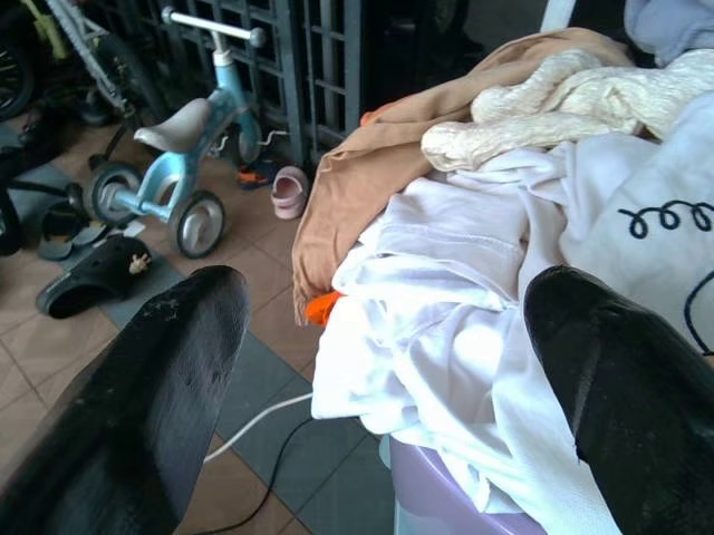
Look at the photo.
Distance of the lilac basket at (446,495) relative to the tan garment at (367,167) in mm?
~213mm.
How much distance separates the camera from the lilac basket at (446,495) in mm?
~235mm.
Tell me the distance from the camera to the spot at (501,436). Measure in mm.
~177mm.
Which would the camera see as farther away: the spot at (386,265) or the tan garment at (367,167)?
The tan garment at (367,167).
